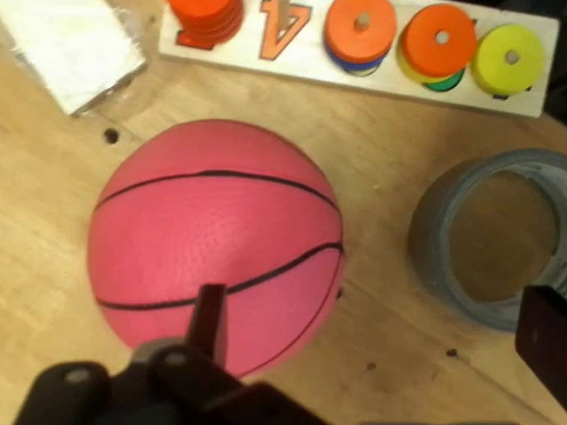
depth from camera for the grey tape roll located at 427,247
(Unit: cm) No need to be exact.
28 centimeters
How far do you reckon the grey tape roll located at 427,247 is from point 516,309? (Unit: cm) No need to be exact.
6 centimeters
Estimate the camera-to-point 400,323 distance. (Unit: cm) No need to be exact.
32 centimeters
